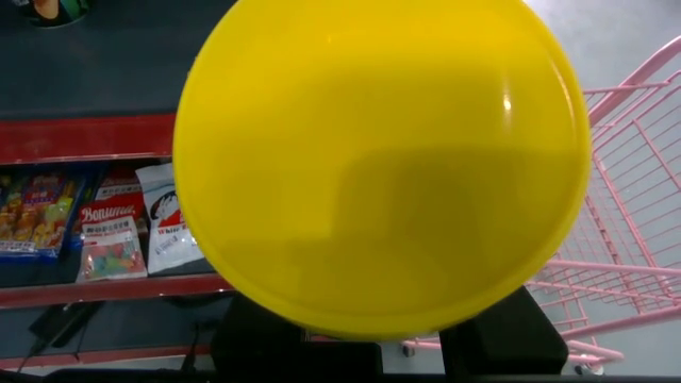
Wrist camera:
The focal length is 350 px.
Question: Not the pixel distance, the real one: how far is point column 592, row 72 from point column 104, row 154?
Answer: 232 centimetres.

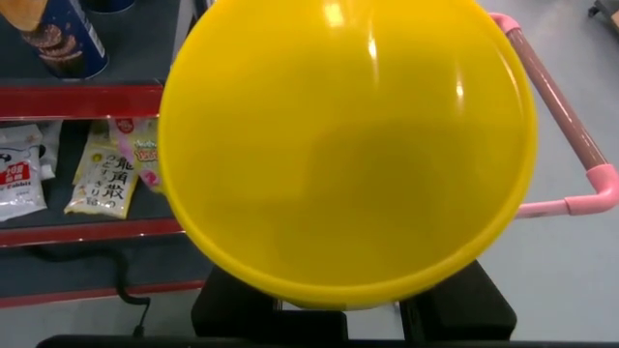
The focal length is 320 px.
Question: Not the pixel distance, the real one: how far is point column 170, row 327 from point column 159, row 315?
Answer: 6 centimetres.

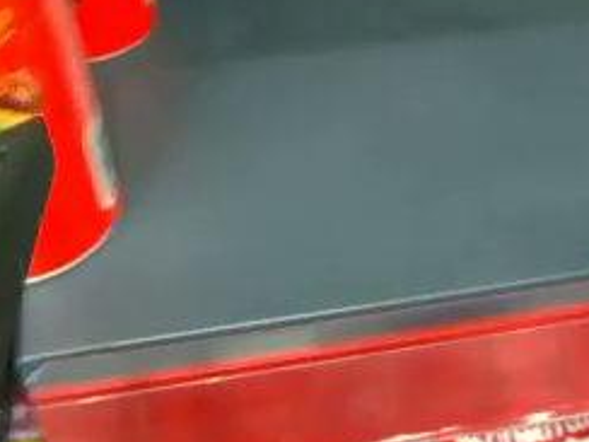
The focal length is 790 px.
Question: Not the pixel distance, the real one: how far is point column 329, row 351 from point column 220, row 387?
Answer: 3 centimetres.

